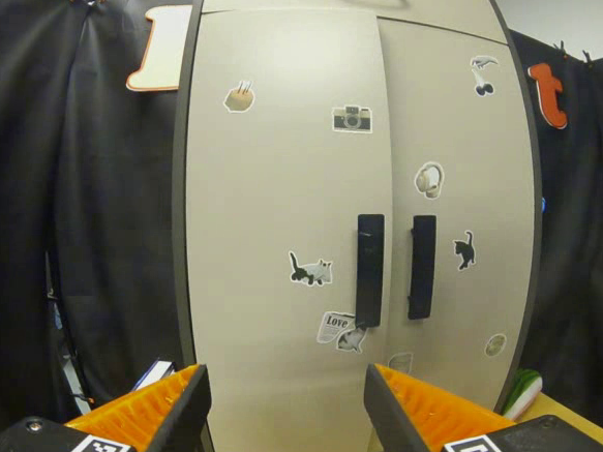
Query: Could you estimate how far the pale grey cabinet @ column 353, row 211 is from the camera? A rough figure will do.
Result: about 37 cm
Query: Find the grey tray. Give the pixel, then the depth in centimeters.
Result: not found
